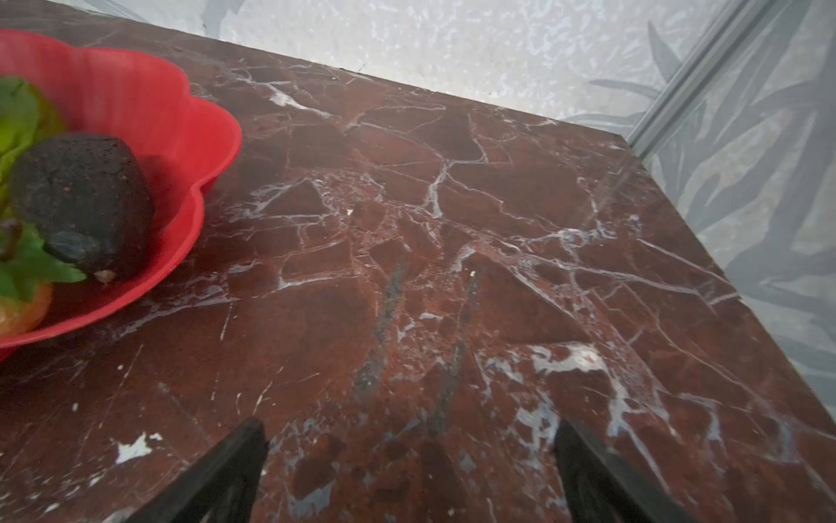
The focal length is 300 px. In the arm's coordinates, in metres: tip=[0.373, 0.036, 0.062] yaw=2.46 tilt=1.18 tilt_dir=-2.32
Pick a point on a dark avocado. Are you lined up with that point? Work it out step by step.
Dark avocado: pixel (79, 189)
Going straight down, the gripper lands at: (383, 462)
Error right in the picture ≈ -0.153 m
Error up in the picture ≈ 0.092 m
Picture right, in the arm's axes = (cos(yaw), sin(yaw)) = (cos(2.46), sin(2.46)) = (-0.777, 0.630)
Picture up, in the arm's axes = (-sin(yaw), cos(yaw)) = (-0.630, -0.777)
Move = error right · picture right + error up · picture up = -0.153 · (-0.777, 0.630) + 0.092 · (-0.630, -0.777) = (0.061, -0.168) m
New position = tip + move = (0.373, 0.036) + (0.061, -0.168) = (0.434, -0.132) m
Distance to move = √(0.061² + (-0.168)²) = 0.179 m
Lined up (within 0.02 m)? 0.179 ≥ 0.02, so no
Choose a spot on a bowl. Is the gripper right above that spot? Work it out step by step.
Bowl: pixel (117, 93)
Going straight down, the gripper lands at: (383, 462)
Error right in the picture ≈ -0.198 m
Error up in the picture ≈ 0.195 m
Picture right, in the arm's axes = (cos(yaw), sin(yaw)) = (cos(2.46), sin(2.46)) = (-0.777, 0.630)
Picture up, in the arm's axes = (-sin(yaw), cos(yaw)) = (-0.630, -0.777)
Move = error right · picture right + error up · picture up = -0.198 · (-0.777, 0.630) + 0.195 · (-0.630, -0.777) = (0.031, -0.276) m
New position = tip + move = (0.373, 0.036) + (0.031, -0.276) = (0.404, -0.240) m
Distance to move = √(0.031² + (-0.276)²) = 0.278 m
Lined up (within 0.02 m)? 0.278 ≥ 0.02, so no
